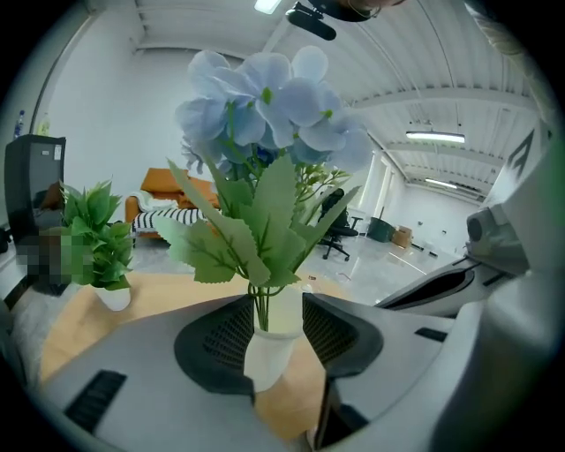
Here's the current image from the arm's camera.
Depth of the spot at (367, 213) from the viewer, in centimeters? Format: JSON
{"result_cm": 372.3}
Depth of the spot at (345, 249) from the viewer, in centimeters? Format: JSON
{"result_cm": 232.5}
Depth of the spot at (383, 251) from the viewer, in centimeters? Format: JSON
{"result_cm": 273.0}
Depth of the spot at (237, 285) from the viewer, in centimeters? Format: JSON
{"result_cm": 43.2}
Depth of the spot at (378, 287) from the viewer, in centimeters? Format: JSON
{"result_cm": 133.8}
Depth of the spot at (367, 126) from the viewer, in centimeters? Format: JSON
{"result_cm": 246.0}
